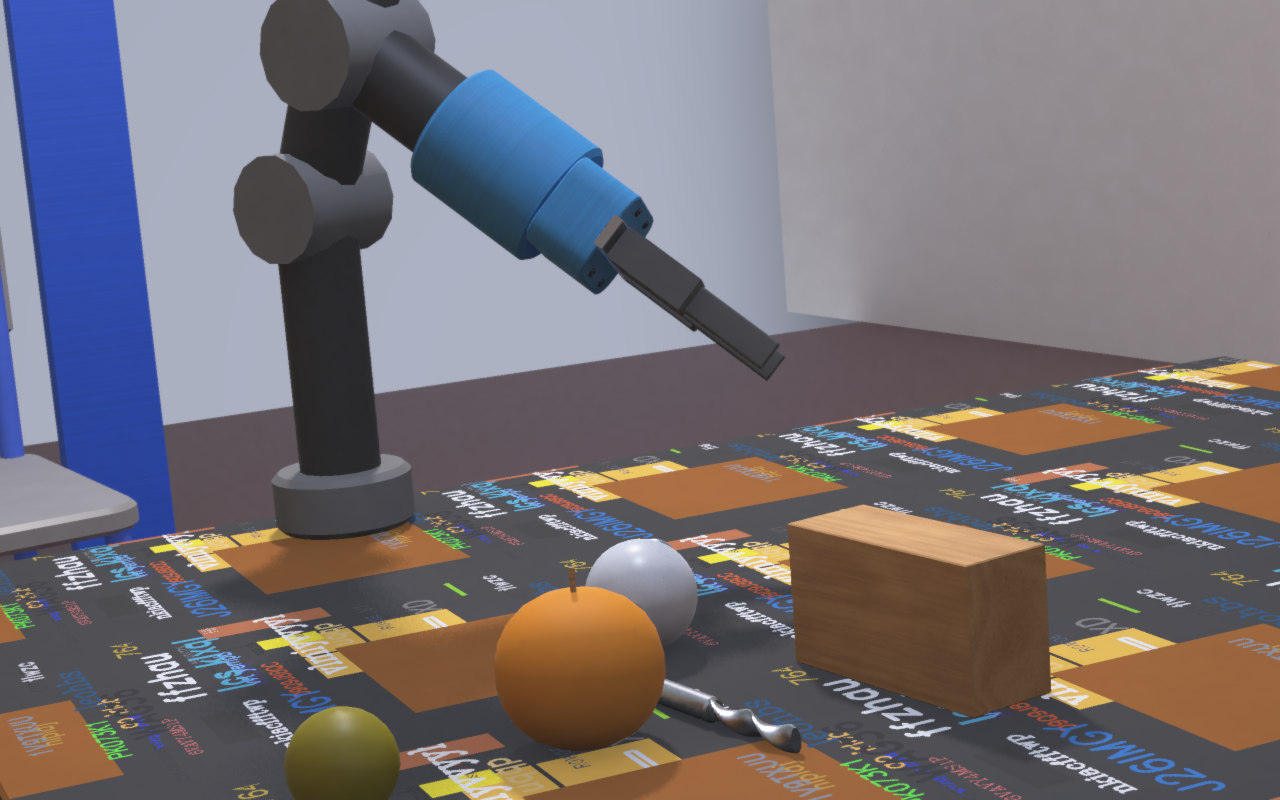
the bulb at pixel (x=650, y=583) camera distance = 96 cm
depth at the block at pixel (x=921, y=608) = 88 cm
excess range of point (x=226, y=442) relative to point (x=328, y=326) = 388 cm
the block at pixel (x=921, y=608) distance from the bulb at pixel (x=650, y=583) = 14 cm
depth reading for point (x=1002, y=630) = 87 cm
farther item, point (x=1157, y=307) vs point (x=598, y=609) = point (x=1157, y=307)
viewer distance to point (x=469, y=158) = 109 cm
